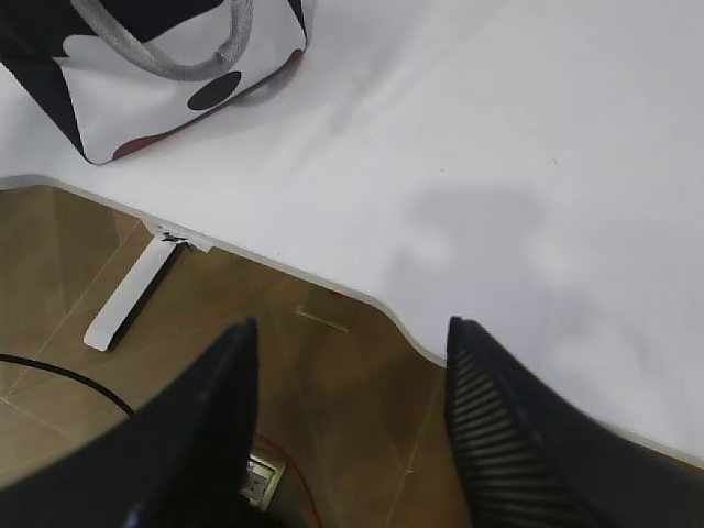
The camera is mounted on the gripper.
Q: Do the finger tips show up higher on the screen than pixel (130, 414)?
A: yes
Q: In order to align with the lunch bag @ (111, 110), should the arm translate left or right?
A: left
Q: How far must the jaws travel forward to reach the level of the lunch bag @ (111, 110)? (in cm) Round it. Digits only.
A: 35
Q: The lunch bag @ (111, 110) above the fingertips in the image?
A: yes
